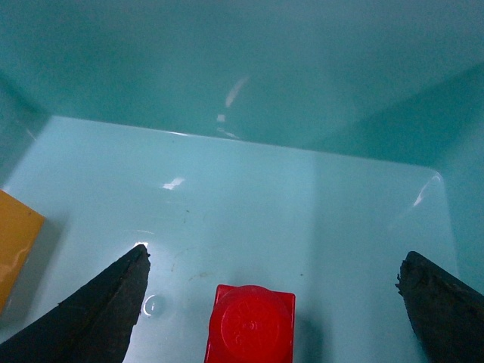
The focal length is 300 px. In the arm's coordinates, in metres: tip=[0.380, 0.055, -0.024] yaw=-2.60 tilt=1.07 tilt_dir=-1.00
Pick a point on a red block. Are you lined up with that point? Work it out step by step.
Red block: pixel (249, 325)
Going straight down, the gripper lands at: (269, 295)
Error right in the picture ~ -0.008 m
Error up in the picture ~ -0.021 m
Picture right, in the arm's axes = (cos(yaw), sin(yaw)) = (cos(-2.60), sin(-2.60)) = (-0.857, -0.516)
Picture up, in the arm's axes = (-sin(yaw), cos(yaw)) = (0.516, -0.857)
Move = error right * picture right + error up * picture up = -0.008 * (-0.857, -0.516) + (-0.021) * (0.516, -0.857) = (-0.004, 0.022) m
Goal = tip + move = (0.380, 0.055) + (-0.004, 0.022) = (0.376, 0.077) m
Distance to move = sqrt((-0.004)**2 + 0.022**2) = 0.022 m
Lined up (within 0.02 m)? 0.022 >= 0.02, so no
